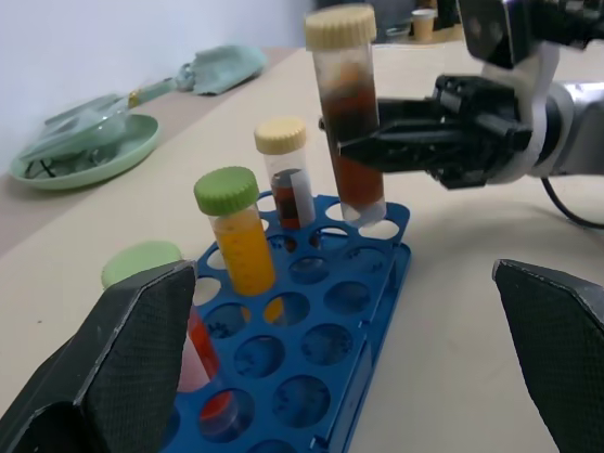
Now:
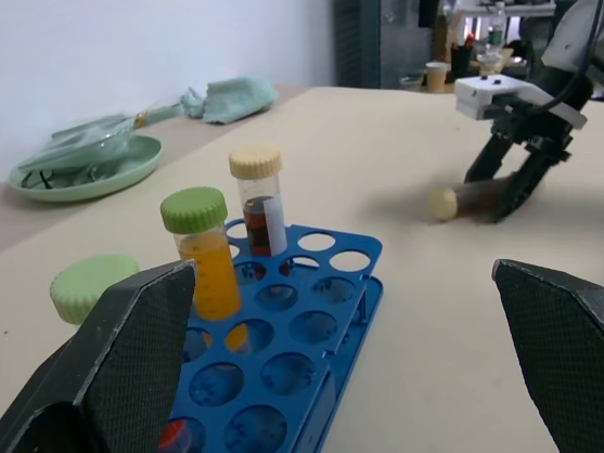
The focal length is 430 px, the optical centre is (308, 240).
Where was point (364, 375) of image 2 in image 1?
[397, 335]
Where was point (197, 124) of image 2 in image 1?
[189, 96]
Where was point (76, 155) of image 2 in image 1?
[75, 141]
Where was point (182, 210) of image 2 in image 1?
[216, 192]
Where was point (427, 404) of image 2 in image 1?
[460, 357]
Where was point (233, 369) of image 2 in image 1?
[274, 340]
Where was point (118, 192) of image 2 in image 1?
[122, 174]
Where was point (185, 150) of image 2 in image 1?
[182, 125]
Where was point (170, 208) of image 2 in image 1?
[204, 191]
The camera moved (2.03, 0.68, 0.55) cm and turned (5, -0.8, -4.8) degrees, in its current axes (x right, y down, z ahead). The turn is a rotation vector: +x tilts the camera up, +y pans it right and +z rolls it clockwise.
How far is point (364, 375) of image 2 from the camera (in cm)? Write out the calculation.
Same point in image 1: (397, 335)
Lens distortion: small
Corrected for the turn = (397, 335) rotated by (-5, 0.8, 4.8) degrees = (395, 383)
Disparity in x = 395 − 364 = 31 px
Pixels from centre = 395 − 308 = 87 px
Depth = (focal length × move right − pixels from centre × move ahead) / disparity = (430 × 2.03 − 87 × 0.55) / 31 = (872.9 − 47.85) / 31 = 825.05 / 31 = 26.6 cm
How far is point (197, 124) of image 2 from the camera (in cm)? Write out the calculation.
Same point in image 1: (189, 96)
Lens distortion: small
Corrected for the turn = (189, 96) rotated by (-5, 0.8, 4.8) degrees = (209, 128)
Disparity in x = 209 − 197 = 12 px
Pixels from centre = 209 − 308 = -99 px
Depth = (focal length × move right − pixels from centre × move ahead) / disparity = (430 × 2.03 − (-99) × 0.55) / 12 = (872.9 − (-54.45)) / 12 = 927.35 / 12 = 77.3 cm
